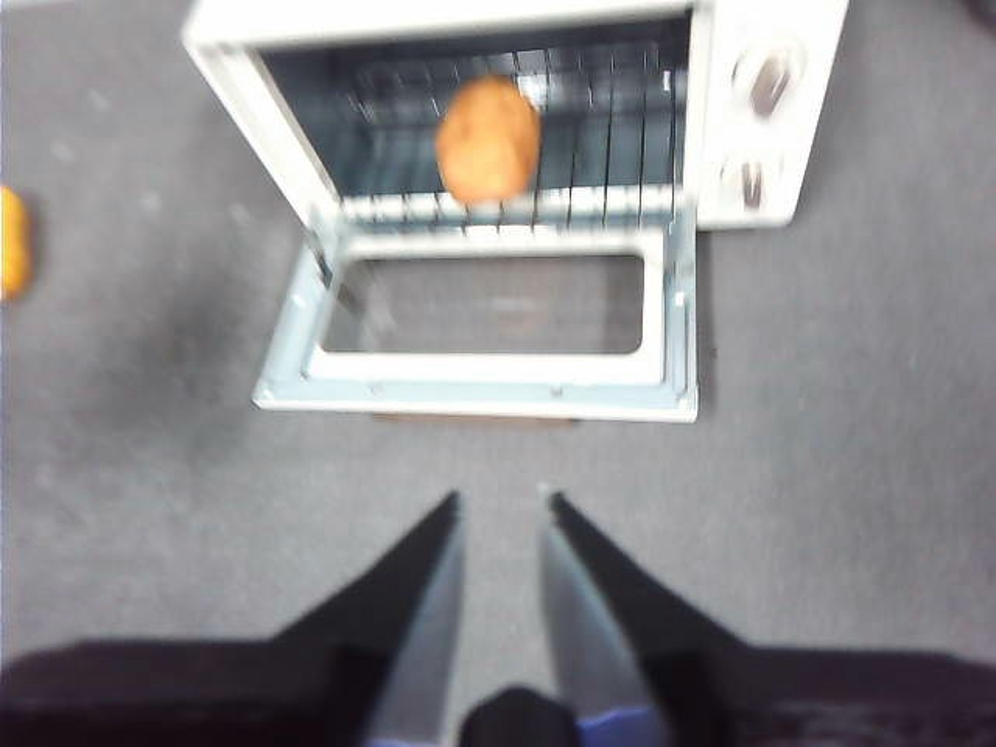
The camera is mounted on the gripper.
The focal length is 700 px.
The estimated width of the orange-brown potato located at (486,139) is 6.9 cm.
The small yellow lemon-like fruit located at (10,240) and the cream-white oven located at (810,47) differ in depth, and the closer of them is the cream-white oven.
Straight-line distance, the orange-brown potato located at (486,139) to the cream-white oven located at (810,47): 18.7 cm.
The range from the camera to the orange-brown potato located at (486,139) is 43.7 cm.
